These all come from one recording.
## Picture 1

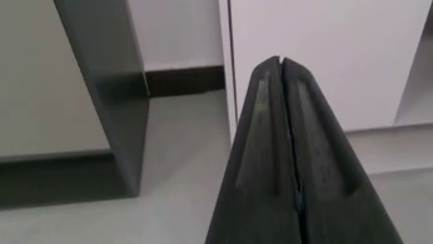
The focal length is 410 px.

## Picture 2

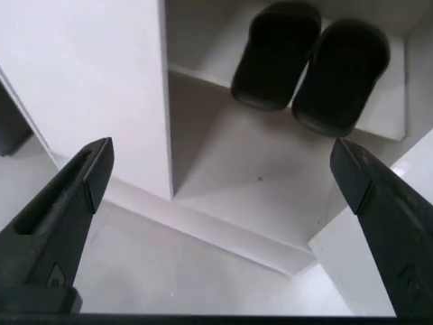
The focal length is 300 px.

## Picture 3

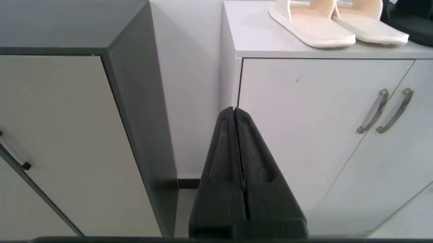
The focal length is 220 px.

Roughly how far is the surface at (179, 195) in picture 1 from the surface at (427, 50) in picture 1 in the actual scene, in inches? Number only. 19.6
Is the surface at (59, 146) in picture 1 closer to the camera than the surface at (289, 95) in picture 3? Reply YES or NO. NO
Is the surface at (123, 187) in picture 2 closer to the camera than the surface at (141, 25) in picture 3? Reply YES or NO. NO
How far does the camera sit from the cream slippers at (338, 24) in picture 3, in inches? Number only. 12.2
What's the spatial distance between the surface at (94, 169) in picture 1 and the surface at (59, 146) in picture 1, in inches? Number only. 4.6
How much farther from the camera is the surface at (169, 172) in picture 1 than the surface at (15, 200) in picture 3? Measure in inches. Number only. 8.7
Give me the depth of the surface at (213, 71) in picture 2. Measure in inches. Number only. 14.1
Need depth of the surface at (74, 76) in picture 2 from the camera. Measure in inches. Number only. 12.8
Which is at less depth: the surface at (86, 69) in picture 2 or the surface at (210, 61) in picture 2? surface at (86, 69) in picture 2
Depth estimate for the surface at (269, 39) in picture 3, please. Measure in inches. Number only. 11.8
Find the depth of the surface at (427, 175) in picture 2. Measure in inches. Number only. 10.2
